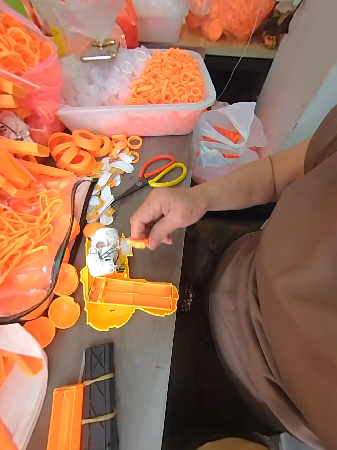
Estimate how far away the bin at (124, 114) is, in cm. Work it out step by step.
Edges: (62, 98), (215, 92)
Physical span ≈ 38.0 cm
Apparent span = sqrt((215 - 62)^2 + (98 - 92)^2) = 153 px
Focal length ≈ 180 px
Distance from the camera = focal length * physical span / apparent span = 180 * 38.0 / 153 = 44.7 cm
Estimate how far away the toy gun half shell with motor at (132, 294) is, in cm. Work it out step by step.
Edges: (100, 224), (100, 331)
Physical span ≈ 15.8 cm
Apparent span = 331 - 224 = 107 px
Distance from the camera = focal length * physical span / apparent span = 180 * 15.8 / 107 = 26.6 cm
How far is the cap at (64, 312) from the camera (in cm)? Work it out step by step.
Edges: (64, 295), (64, 329)
Physical span ≈ 4.6 cm
Apparent span = 329 - 295 = 34 px
Distance from the camera = focal length * physical span / apparent span = 180 * 4.6 / 34 = 24.4 cm
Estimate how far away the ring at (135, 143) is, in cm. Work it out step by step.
Edges: (127, 142), (142, 142)
Physical span ≈ 3.8 cm
Apparent span = 142 - 127 = 15 px
Distance from the camera = focal length * physical span / apparent span = 180 * 3.8 / 15 = 45.6 cm
